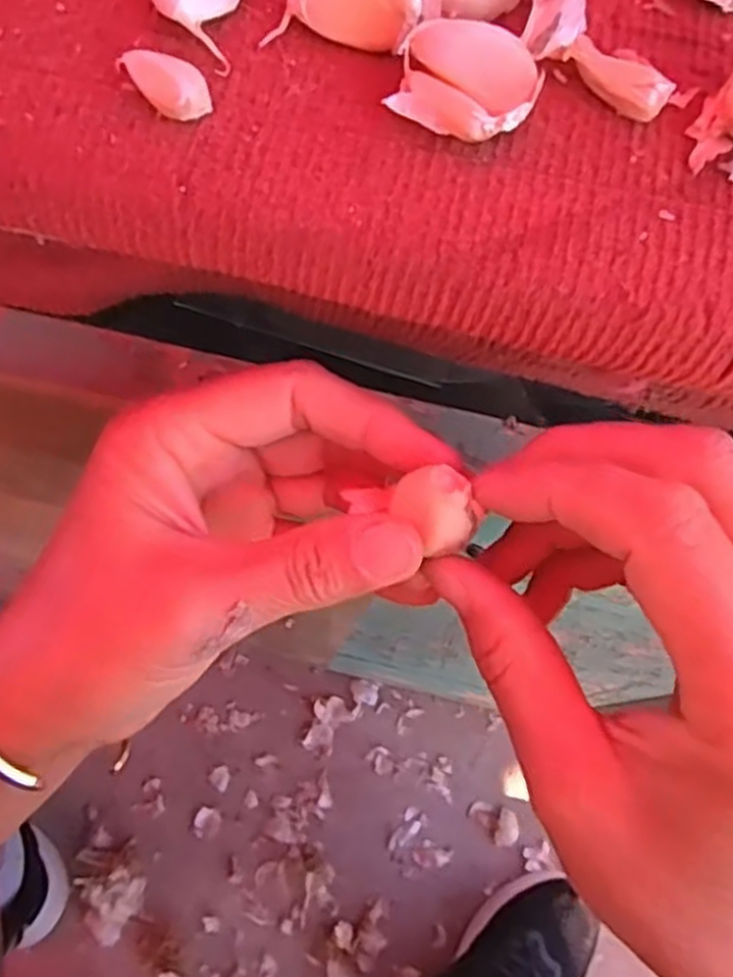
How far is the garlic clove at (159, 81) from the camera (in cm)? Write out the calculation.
Endpoints: (136, 49), (196, 121)
Physical span ≈ 2.2 cm
Apparent span = √((196 − 136)² + (121 − 49)²) = 94 px
Focal length ≈ 780 px
Depth = focal length × physical span ÷ apparent span = 780 × 2.2 ÷ 94 = 18.3 cm
